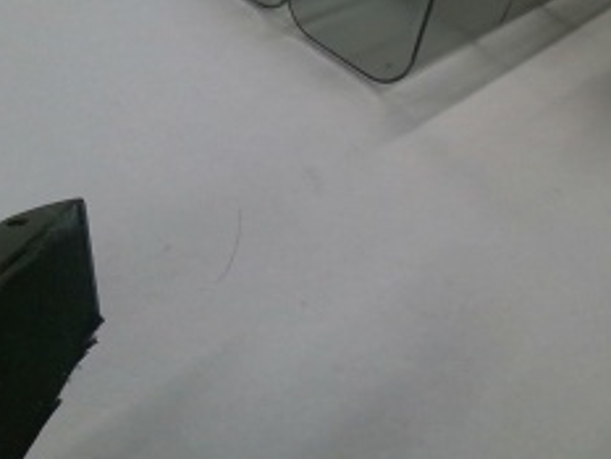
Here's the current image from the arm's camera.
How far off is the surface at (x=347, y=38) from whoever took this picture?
about 20.3 cm

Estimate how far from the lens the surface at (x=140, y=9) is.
about 21.9 cm

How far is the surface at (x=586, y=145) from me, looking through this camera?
about 19.9 cm

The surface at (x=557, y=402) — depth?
about 13.4 cm

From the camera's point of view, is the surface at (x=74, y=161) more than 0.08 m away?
yep

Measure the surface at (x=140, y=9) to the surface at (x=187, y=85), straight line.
about 5.2 cm

